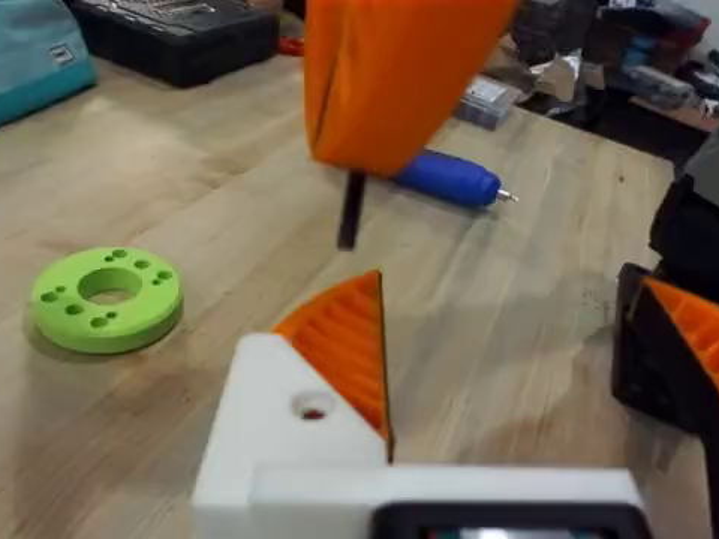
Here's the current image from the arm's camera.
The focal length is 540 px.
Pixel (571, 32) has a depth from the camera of 167.1 centimeters.
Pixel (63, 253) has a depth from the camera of 41.0 centimeters.
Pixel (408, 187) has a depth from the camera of 59.6 centimeters.
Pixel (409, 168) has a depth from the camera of 57.4 centimeters.
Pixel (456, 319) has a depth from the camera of 43.6 centimeters.
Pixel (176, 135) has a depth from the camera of 58.5 centimeters.
